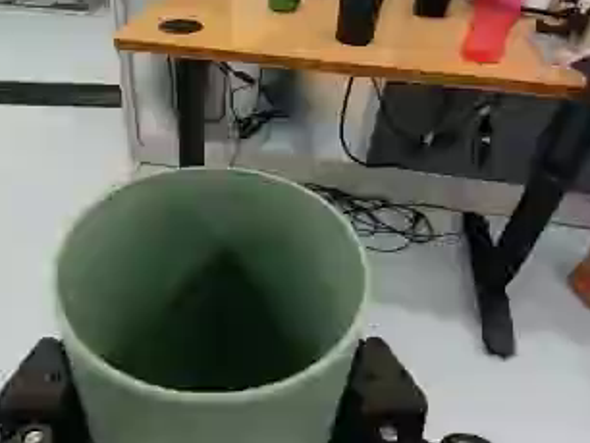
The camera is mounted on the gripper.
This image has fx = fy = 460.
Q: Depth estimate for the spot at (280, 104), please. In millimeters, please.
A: Somewhere near 1578 millimeters.
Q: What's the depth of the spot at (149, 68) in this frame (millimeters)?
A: Depth: 1586 millimeters.
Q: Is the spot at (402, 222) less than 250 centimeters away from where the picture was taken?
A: Yep.
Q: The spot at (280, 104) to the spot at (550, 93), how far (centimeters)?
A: ~89.8 centimeters
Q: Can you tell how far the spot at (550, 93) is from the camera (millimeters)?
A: Around 831 millimeters.
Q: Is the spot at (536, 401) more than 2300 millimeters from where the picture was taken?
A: Nope.
